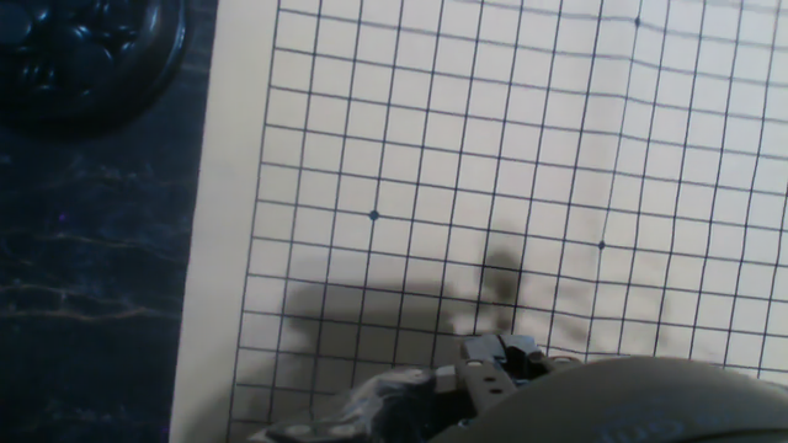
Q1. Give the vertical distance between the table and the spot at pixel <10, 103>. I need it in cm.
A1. About 4.6 cm.

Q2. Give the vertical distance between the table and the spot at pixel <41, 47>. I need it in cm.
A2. About 4.3 cm.

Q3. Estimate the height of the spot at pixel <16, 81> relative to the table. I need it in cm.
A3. About 4.4 cm.

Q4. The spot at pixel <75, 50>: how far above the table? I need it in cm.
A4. About 4.1 cm.

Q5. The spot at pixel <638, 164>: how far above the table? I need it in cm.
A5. About 0.0 cm.

